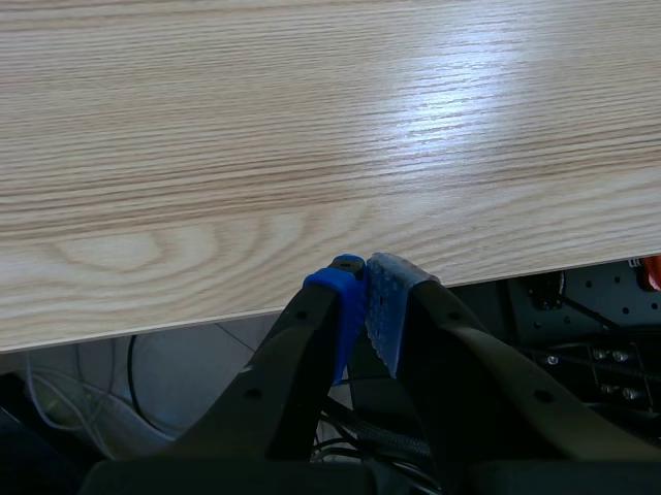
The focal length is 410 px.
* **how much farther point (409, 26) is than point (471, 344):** 3.6 inches
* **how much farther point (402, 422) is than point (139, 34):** 8.1 inches
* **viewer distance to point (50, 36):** 6.1 inches
